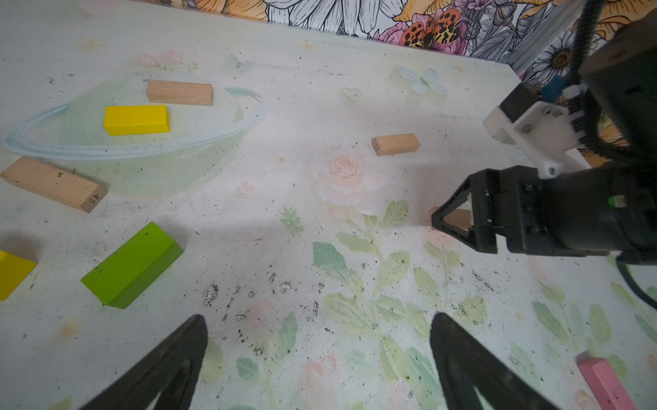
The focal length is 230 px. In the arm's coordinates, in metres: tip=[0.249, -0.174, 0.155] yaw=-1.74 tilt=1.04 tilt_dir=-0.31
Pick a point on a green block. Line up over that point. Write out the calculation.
Green block: pixel (121, 276)
Spot straight below the gripper: (281, 342)
Error right in the image ≈ -0.132 m
Error up in the image ≈ 0.041 m
Image right, in the arm's axes = (cos(yaw), sin(yaw)) = (cos(-1.74), sin(-1.74)) = (-0.168, -0.986)
Image up, in the arm's axes = (-sin(yaw), cos(yaw)) = (0.986, -0.168)
Move = error right · image right + error up · image up = -0.132 · (-0.168, -0.986) + 0.041 · (0.986, -0.168) = (0.063, 0.123) m
Target = tip + move = (0.249, -0.174) + (0.063, 0.123) = (0.312, -0.051) m
Length of the move = √(0.063² + 0.123²) = 0.138 m
Lined up already (within 0.02 m)? 0.138 ≥ 0.02, so no
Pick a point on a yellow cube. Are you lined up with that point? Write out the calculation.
Yellow cube: pixel (138, 118)
Spot straight below the gripper: (281, 342)
Error right in the image ≈ -0.185 m
Error up in the image ≈ 0.210 m
Image right, in the arm's axes = (cos(yaw), sin(yaw)) = (cos(-1.74), sin(-1.74)) = (-0.168, -0.986)
Image up, in the arm's axes = (-sin(yaw), cos(yaw)) = (0.986, -0.168)
Move = error right · image right + error up · image up = -0.185 · (-0.168, -0.986) + 0.210 · (0.986, -0.168) = (0.238, 0.147) m
Target = tip + move = (0.249, -0.174) + (0.238, 0.147) = (0.487, -0.027) m
Length of the move = √(0.238² + 0.147²) = 0.280 m
Lined up (within 0.02 m)? 0.280 ≥ 0.02, so no
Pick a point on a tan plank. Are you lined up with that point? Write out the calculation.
Tan plank: pixel (163, 91)
Spot straight below the gripper: (281, 342)
Error right in the image ≈ -0.174 m
Error up in the image ≈ 0.260 m
Image right, in the arm's axes = (cos(yaw), sin(yaw)) = (cos(-1.74), sin(-1.74)) = (-0.168, -0.986)
Image up, in the arm's axes = (-sin(yaw), cos(yaw)) = (0.986, -0.168)
Move = error right · image right + error up · image up = -0.174 · (-0.168, -0.986) + 0.260 · (0.986, -0.168) = (0.286, 0.128) m
Target = tip + move = (0.249, -0.174) + (0.286, 0.128) = (0.535, -0.046) m
Length of the move = √(0.286² + 0.128²) = 0.313 m
Lined up (within 0.02 m)? 0.313 ≥ 0.02, so no
